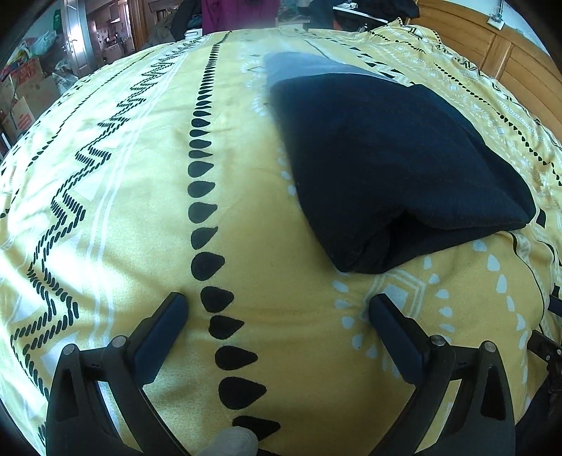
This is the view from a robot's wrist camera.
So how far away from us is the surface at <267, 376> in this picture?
81 mm from the camera.
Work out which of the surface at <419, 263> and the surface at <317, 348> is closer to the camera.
That would be the surface at <317, 348>.
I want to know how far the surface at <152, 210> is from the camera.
About 122 mm.
